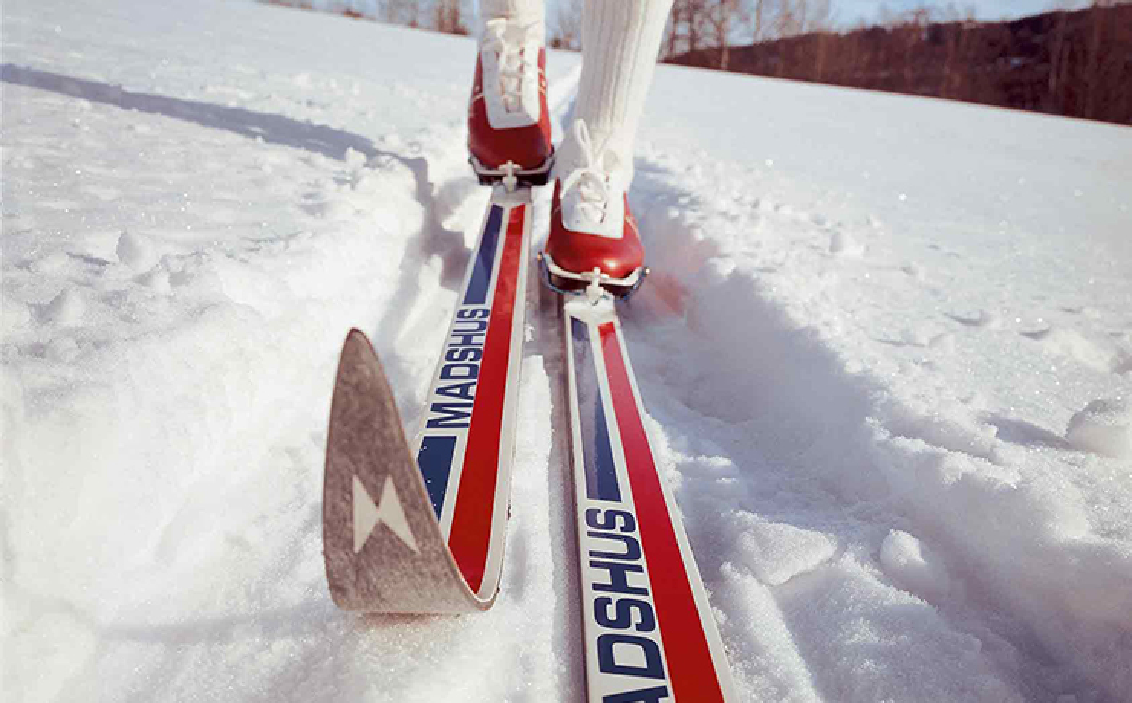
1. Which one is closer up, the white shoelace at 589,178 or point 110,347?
point 110,347
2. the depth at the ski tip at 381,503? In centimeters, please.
37.9
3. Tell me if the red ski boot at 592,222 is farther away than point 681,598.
yep
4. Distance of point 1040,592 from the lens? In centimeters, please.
45.5
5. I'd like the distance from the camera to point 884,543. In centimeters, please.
49.1
